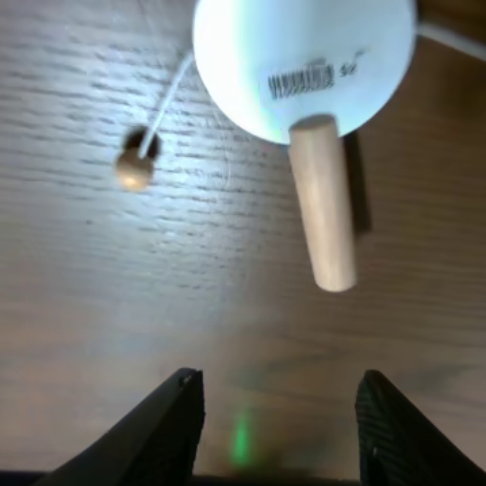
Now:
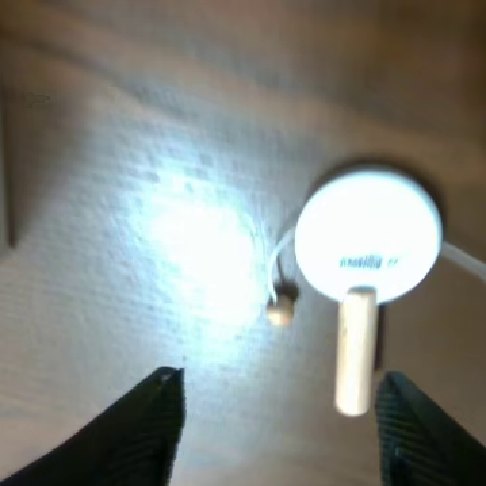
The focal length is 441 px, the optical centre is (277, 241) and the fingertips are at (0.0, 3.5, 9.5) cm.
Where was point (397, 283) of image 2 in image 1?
[363, 102]
